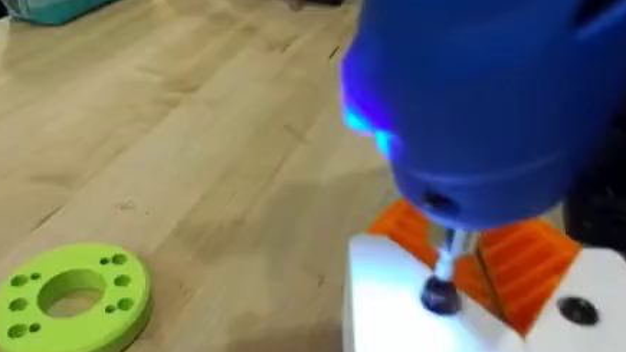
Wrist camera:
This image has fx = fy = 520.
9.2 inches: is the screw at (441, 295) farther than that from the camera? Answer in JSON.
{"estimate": false}
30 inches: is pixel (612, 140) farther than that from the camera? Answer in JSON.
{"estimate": false}
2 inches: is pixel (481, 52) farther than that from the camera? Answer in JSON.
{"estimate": true}
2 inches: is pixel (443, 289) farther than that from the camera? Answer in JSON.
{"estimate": true}
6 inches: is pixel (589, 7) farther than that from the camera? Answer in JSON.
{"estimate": false}
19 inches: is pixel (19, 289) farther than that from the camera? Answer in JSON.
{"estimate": false}
